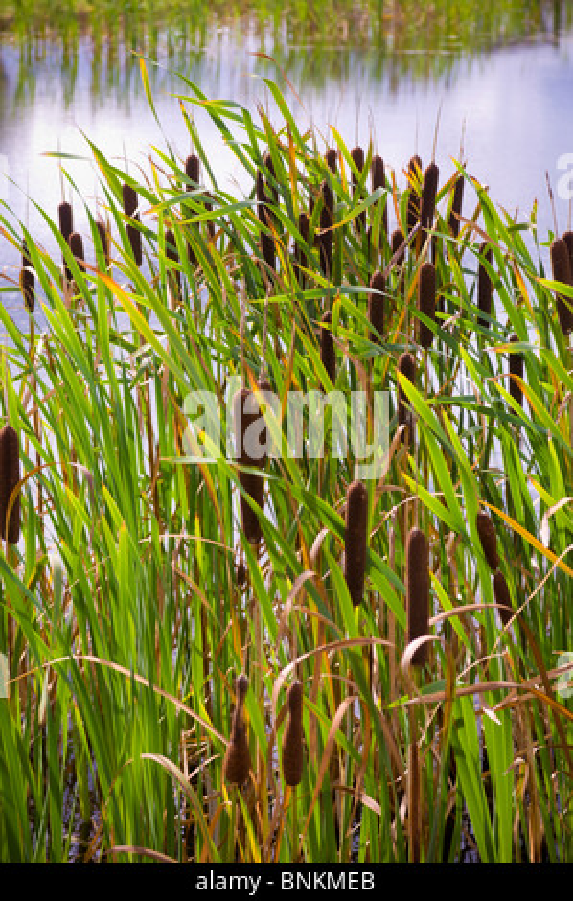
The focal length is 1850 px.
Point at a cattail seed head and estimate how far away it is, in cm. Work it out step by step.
Location: (418, 591)
Endpoints: (416, 528), (418, 666)
Apparent span = √((418 - 416)² + (666 - 528)²) = 138 px
True span ≈ 16.5 cm
Depth = focal length · true span / apparent span = 1850 · 16.5 / 138 = 221.2 cm
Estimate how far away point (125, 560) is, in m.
2.608
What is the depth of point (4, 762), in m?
2.647
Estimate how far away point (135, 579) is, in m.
2.647
